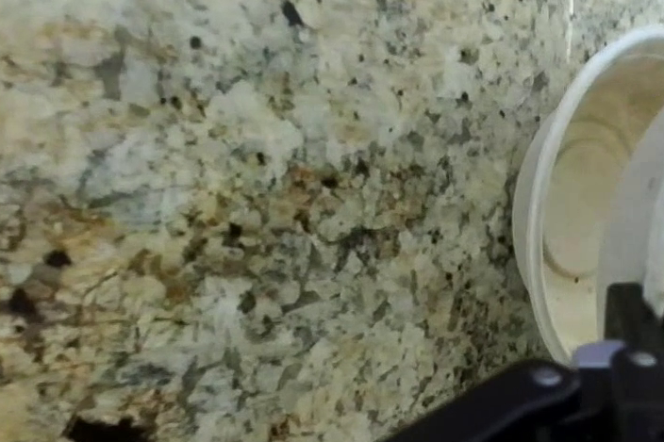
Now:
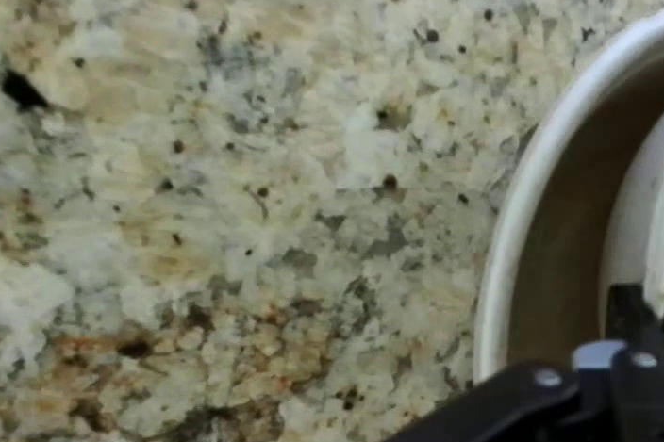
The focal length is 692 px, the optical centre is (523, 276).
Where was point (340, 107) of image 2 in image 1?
[443, 45]
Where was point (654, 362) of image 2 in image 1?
on the gripper
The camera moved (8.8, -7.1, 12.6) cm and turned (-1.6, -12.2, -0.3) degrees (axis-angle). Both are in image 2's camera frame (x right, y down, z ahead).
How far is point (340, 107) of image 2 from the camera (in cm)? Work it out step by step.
Same point in image 1: (443, 45)
Lens distortion: small
Without the rotation = (443, 45) rotated by (1.6, 12.2, 0.3) degrees = (592, 24)
Shift in x = 592 - 340 = 252 px
Pixels from centre = 592 - 523 = 69 px
Depth = (focal length * move right - pixels from centre * move ahead) / shift = (692 * 8.8 - 69 * 12.6) / 252 = (6089.6 - 869.4) / 252 = 5220.2 / 252 = 20.7 cm
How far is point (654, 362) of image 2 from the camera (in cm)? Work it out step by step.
Same point in image 1: it moves with the camera, so can't triangulate
Depth ≈ 13.0 cm
